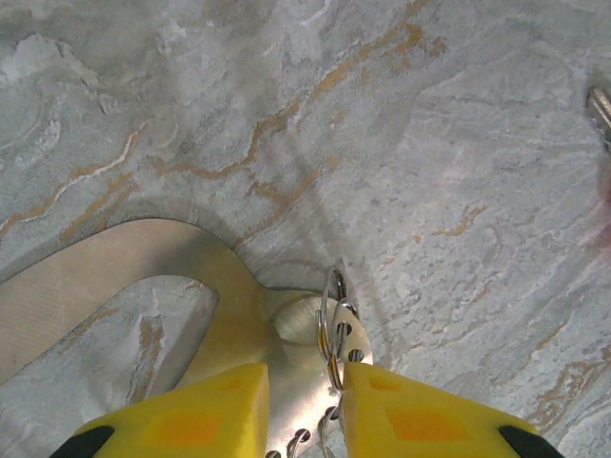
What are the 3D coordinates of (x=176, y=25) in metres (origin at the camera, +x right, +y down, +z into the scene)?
(-0.029, -0.045, 0.091)

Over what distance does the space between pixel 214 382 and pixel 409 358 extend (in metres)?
0.061

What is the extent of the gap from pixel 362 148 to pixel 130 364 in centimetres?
8.0

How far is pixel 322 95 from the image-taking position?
0.326ft

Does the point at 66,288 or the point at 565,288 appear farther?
the point at 565,288

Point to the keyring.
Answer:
[115, 263]

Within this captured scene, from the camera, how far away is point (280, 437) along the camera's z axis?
0.377 feet

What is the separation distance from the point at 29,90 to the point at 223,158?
44mm

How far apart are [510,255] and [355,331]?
0.158 feet

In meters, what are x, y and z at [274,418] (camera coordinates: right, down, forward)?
(-0.009, 0.052, 0.113)

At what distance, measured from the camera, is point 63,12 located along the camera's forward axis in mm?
87

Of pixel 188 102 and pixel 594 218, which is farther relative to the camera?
pixel 594 218

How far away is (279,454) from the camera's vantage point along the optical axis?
116mm

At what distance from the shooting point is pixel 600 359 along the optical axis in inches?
5.05

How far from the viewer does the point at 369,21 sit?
0.098 metres

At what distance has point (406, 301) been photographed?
114 millimetres

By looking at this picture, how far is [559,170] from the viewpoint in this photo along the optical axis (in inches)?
4.47
